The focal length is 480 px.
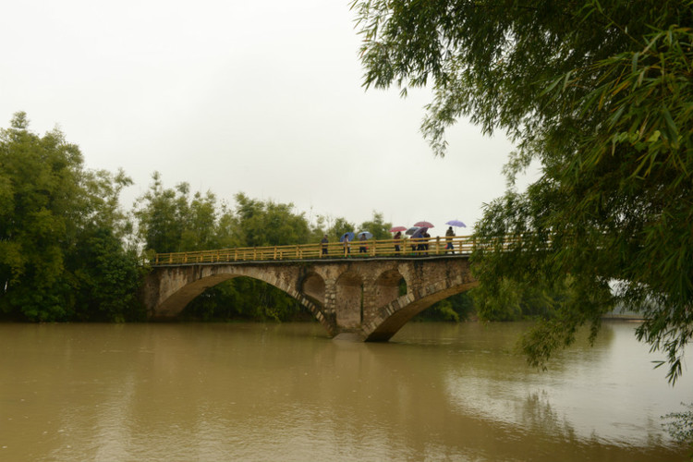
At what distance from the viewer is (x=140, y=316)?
115 ft

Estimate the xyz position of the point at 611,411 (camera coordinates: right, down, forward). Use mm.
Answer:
(5491, 3747, 10047)

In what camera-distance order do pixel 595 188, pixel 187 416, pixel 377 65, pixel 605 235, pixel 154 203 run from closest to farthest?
1. pixel 595 188
2. pixel 605 235
3. pixel 377 65
4. pixel 187 416
5. pixel 154 203

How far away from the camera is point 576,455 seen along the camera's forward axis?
7.22m

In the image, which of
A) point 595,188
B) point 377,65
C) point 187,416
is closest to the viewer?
point 595,188

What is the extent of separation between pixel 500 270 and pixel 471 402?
405 cm

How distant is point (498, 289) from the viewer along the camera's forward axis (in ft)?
28.5

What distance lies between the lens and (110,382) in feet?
38.6

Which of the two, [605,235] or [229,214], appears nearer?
[605,235]

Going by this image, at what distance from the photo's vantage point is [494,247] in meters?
8.18

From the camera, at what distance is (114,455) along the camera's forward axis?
6555mm

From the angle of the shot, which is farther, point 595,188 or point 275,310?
point 275,310

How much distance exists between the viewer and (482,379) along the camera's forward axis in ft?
45.5

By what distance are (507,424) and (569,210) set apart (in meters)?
5.10

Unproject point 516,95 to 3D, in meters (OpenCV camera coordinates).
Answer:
(2.59, -2.06, 7.39)

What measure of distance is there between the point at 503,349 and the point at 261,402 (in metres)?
14.4

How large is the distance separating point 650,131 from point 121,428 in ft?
27.2

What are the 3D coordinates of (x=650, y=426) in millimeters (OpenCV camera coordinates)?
(5622, 3609, 8945)

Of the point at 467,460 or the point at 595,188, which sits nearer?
the point at 595,188

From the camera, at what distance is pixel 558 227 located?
20.3 ft

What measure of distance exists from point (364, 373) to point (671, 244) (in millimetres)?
11397

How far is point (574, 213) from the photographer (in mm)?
5469

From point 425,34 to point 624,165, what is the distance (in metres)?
3.50
